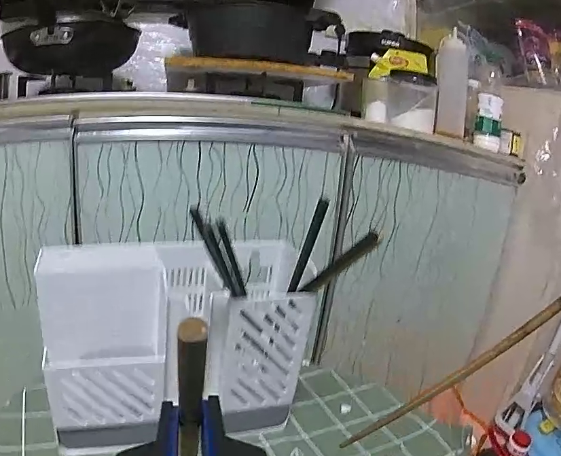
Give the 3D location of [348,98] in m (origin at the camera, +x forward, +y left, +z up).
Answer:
(1.089, -0.194, 0.350)

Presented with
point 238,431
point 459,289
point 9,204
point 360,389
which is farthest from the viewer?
point 459,289

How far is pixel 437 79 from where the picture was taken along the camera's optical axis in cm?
85.4

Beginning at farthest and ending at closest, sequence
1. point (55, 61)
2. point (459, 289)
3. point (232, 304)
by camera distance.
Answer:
point (459, 289)
point (55, 61)
point (232, 304)

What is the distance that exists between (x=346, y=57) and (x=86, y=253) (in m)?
0.979

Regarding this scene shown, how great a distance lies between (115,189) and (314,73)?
0.480 metres

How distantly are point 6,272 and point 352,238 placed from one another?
0.622m

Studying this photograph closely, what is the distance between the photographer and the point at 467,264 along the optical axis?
84.8 centimetres

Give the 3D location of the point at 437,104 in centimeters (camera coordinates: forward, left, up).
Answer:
(84.1, -34.8, 27.6)

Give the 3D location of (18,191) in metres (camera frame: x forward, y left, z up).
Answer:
(0.590, 0.420, 0.077)

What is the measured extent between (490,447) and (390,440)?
408 mm

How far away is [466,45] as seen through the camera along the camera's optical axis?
0.807 metres

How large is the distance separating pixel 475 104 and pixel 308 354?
0.676m

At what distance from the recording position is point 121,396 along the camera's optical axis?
1.040ft

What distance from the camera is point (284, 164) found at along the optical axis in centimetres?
70.0

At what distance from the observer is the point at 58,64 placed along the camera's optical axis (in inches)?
29.90

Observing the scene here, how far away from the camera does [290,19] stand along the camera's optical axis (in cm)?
85.9

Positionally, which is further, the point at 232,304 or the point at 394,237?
the point at 394,237

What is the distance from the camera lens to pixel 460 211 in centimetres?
80.6

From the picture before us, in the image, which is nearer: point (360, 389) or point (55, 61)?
point (360, 389)

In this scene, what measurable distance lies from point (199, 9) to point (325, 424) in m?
0.870

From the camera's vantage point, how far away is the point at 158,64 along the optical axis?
1131mm

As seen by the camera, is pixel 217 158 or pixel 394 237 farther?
pixel 394 237
